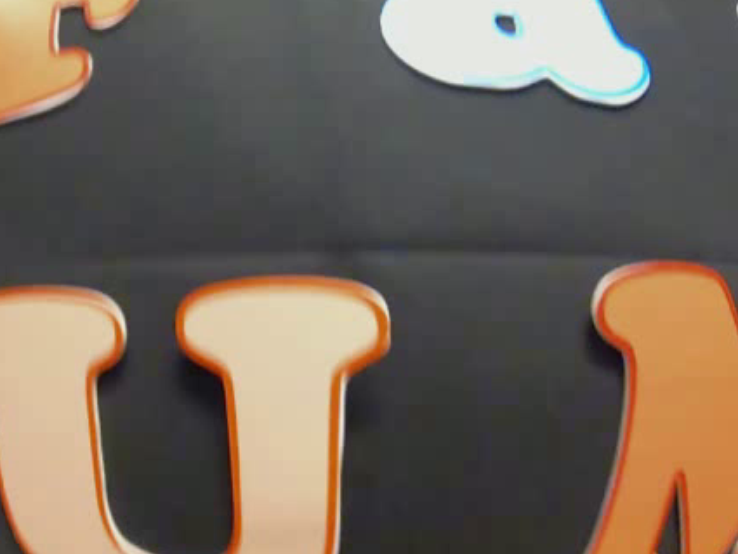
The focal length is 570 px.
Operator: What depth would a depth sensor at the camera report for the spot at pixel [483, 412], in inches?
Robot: 14.6 inches
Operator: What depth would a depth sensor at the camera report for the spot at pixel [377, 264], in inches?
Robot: 15.4 inches
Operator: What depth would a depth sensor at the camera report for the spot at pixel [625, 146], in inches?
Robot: 16.7 inches
